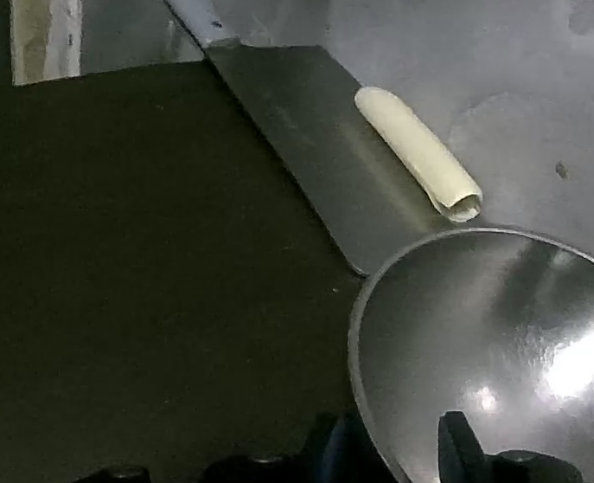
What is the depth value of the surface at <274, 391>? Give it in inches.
8.4 inches
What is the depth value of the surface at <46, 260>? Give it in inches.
9.1 inches
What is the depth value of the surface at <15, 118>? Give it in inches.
11.3 inches
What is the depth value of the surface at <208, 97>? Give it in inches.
12.9 inches
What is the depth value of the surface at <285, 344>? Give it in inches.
9.0 inches
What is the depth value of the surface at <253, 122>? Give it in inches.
12.6 inches
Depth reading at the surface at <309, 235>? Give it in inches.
10.6 inches
